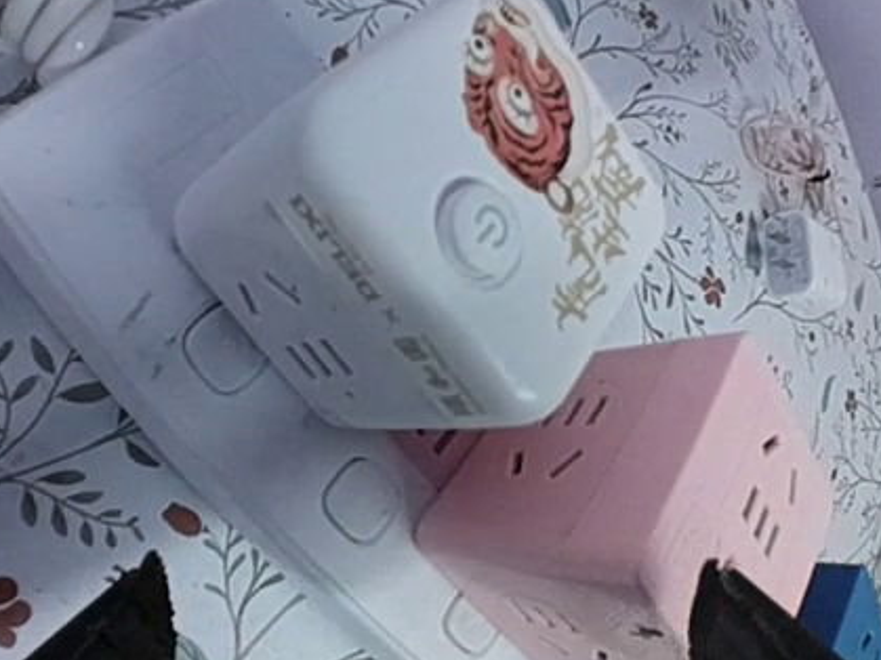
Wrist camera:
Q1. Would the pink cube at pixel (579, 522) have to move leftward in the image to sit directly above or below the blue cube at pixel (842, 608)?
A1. No.

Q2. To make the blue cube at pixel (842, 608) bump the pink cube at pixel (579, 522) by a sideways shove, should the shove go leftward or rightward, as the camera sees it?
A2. Leftward.

